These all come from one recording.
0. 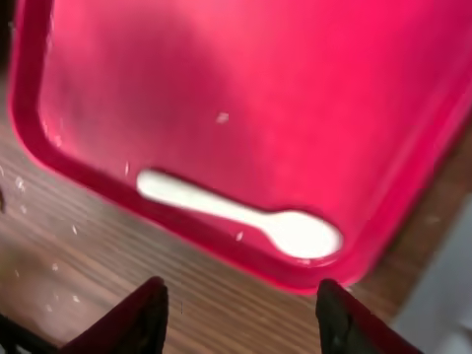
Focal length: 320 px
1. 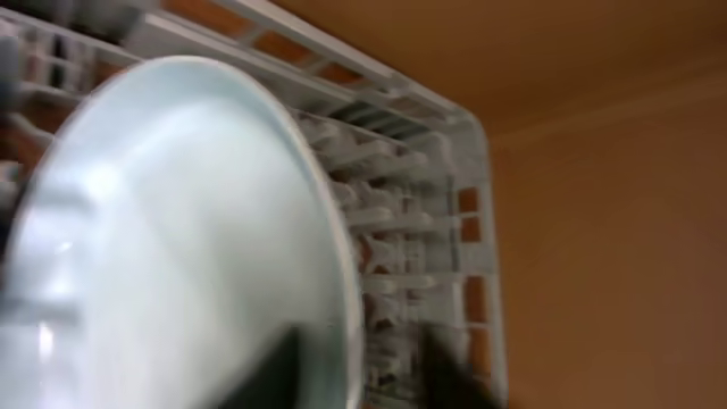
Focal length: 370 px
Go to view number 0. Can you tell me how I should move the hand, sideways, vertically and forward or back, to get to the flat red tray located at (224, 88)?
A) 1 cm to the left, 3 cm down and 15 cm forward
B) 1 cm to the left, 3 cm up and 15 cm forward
B)

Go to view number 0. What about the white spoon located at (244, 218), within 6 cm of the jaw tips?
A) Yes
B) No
B)

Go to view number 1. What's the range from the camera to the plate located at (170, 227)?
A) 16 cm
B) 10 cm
A)

